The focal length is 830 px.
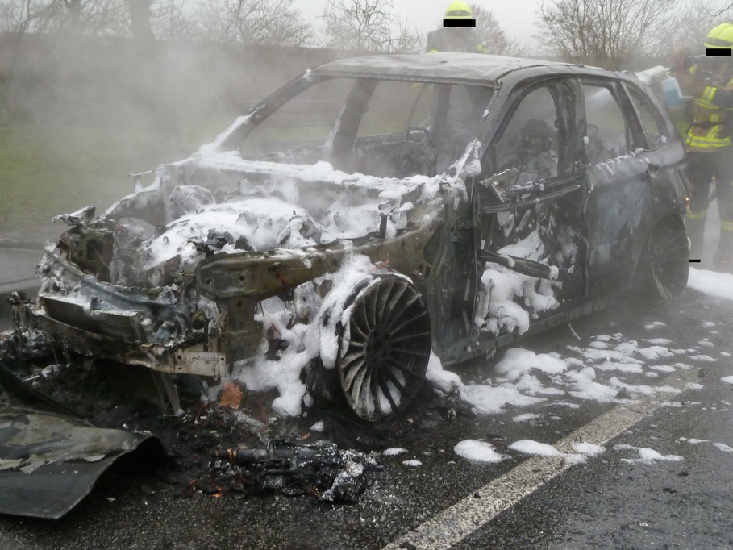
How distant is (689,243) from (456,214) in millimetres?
2579

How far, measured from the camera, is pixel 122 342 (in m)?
3.24

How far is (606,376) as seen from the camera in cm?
440

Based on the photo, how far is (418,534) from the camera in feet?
9.27

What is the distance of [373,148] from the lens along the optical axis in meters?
5.29

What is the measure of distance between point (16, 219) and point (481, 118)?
15.0ft

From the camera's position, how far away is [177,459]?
3241mm

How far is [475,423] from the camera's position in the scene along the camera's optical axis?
3741mm

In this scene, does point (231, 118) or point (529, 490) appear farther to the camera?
point (231, 118)

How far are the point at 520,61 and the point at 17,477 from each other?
11.0 ft

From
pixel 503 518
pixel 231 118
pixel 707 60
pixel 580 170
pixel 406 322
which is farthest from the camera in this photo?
pixel 231 118

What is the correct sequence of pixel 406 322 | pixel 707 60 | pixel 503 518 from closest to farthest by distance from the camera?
pixel 503 518 → pixel 406 322 → pixel 707 60

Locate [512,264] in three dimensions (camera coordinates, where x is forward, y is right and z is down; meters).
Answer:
(4.08, 0.72, -0.05)

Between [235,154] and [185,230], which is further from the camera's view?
[235,154]

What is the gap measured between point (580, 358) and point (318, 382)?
6.09 feet

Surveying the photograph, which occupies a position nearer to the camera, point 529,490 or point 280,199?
point 529,490

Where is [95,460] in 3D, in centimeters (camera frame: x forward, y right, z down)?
(300, -95, 65)

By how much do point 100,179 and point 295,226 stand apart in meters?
4.97

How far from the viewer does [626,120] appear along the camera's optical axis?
17.3 feet

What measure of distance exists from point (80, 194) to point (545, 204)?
16.3 feet

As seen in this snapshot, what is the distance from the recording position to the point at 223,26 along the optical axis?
12.7m

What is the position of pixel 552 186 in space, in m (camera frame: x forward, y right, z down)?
(4.37, 0.99, -0.47)

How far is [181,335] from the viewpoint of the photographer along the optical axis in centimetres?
314
